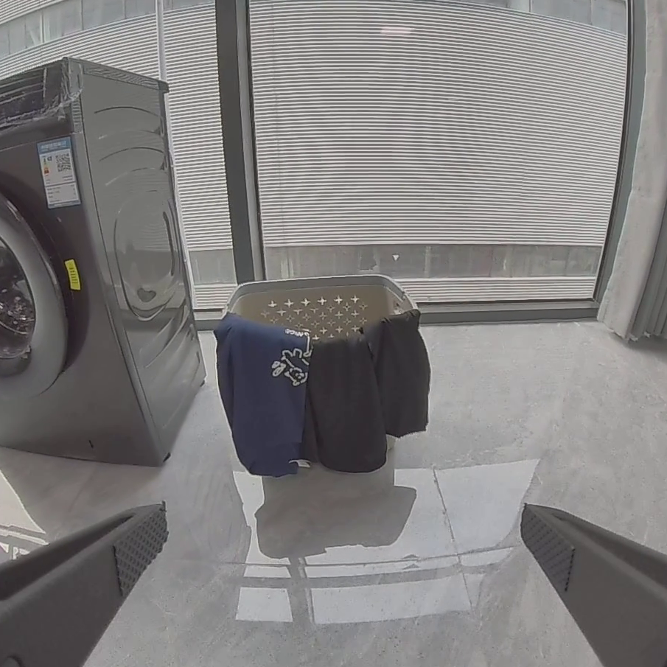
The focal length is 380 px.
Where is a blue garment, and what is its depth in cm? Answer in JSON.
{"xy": [262, 362], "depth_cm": 65.0}
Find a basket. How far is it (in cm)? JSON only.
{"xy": [320, 306], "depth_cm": 93.1}
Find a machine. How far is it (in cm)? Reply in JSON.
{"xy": [31, 193], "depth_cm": 52.4}
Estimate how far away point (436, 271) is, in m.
1.461
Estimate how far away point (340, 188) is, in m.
1.314
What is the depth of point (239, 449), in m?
0.687
